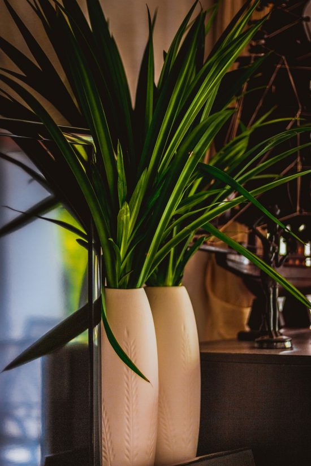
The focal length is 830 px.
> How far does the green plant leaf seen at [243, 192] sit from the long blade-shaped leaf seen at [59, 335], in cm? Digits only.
39.0
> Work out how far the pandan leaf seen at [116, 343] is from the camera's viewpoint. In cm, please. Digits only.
137.4
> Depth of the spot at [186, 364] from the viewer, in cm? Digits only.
162.8
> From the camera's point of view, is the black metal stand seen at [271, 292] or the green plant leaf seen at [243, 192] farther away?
black metal stand
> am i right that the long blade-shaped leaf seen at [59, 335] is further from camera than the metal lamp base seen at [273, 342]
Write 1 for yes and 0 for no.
0
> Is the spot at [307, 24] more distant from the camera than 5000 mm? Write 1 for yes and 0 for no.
0
